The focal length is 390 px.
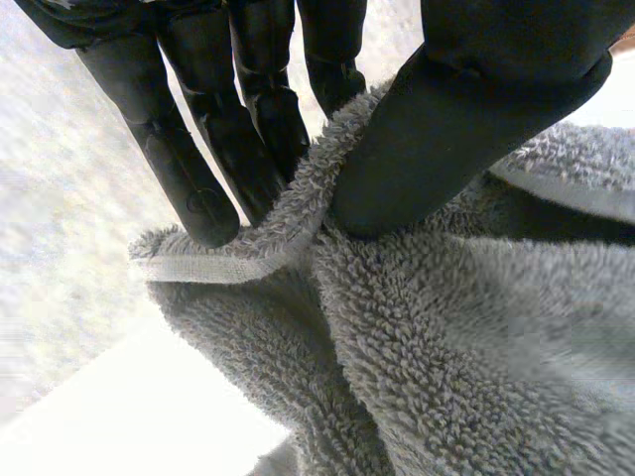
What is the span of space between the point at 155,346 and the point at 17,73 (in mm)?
415

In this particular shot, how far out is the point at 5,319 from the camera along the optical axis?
53.7 cm

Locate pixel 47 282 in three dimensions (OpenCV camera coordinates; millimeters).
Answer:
(-393, 59, 559)

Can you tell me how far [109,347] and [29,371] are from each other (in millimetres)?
111

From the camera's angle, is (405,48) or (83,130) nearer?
(83,130)

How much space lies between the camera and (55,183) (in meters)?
0.555

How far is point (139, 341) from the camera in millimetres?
542

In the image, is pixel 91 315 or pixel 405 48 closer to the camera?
pixel 91 315

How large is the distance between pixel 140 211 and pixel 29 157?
160 millimetres

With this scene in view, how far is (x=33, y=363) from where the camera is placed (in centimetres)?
55.7

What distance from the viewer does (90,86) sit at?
569 mm

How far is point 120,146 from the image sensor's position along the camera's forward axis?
595mm

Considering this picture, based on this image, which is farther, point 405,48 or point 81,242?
point 405,48

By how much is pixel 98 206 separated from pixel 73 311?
0.162 m

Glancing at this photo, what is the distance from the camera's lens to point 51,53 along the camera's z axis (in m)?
0.541

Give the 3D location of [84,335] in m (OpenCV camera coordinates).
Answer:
(-0.356, 0.144, 0.589)

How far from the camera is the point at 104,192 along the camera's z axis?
589 millimetres
